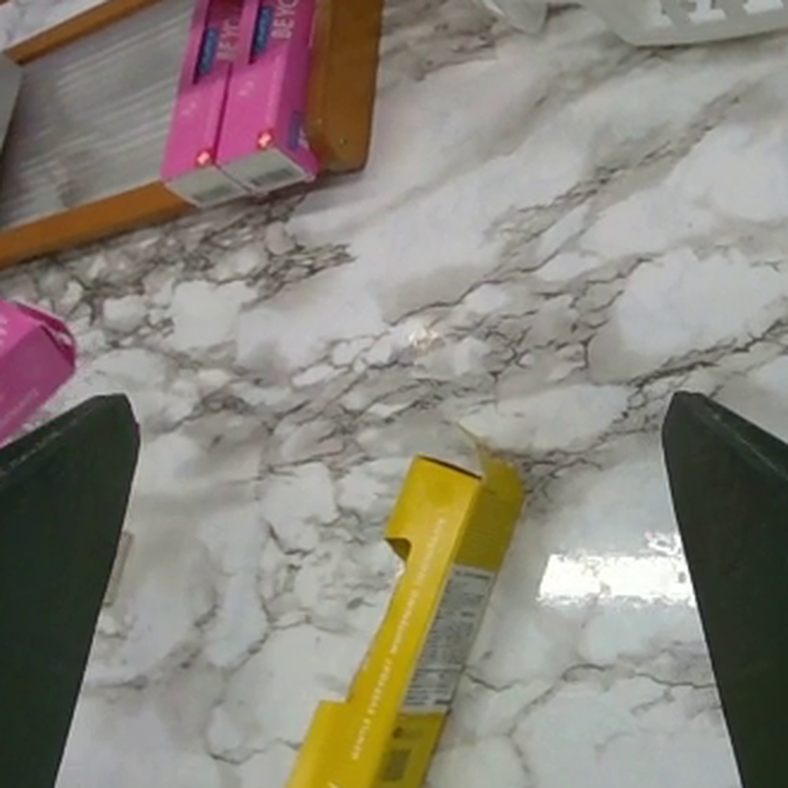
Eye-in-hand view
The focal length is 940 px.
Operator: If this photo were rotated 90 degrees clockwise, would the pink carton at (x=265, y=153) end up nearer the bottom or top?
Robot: Top
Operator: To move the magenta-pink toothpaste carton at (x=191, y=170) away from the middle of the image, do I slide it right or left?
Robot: Left
